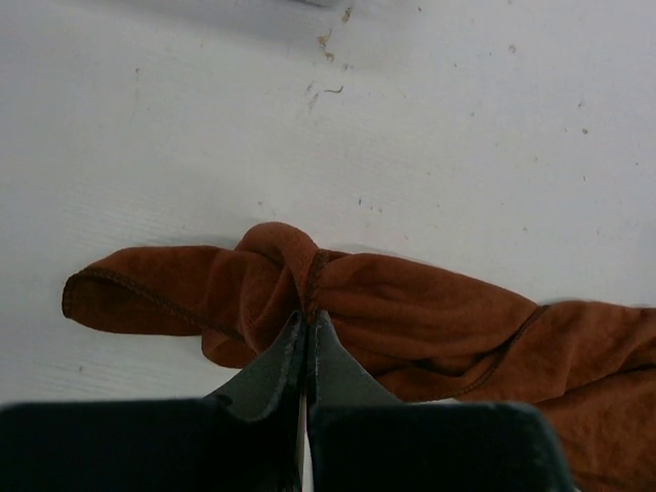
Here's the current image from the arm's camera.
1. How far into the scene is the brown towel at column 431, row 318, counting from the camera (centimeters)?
about 30.6 cm
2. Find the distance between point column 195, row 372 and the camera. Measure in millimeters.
about 271 mm
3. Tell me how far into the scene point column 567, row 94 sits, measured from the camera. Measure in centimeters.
about 38.4 cm
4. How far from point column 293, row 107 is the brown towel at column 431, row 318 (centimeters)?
about 19.3 cm
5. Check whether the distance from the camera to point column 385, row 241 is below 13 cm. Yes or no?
no
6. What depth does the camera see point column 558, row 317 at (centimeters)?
about 34.7 cm
